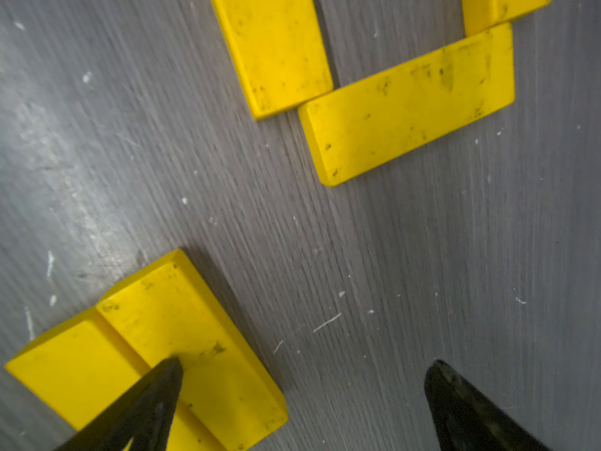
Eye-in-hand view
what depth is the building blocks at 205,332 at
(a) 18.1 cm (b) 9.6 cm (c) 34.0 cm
b

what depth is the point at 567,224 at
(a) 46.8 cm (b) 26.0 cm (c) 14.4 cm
c

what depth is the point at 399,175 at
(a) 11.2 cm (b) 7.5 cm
a

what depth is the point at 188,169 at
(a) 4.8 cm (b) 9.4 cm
b

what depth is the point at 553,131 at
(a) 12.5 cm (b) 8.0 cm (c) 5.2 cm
a

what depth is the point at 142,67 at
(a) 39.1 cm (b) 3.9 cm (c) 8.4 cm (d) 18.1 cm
c

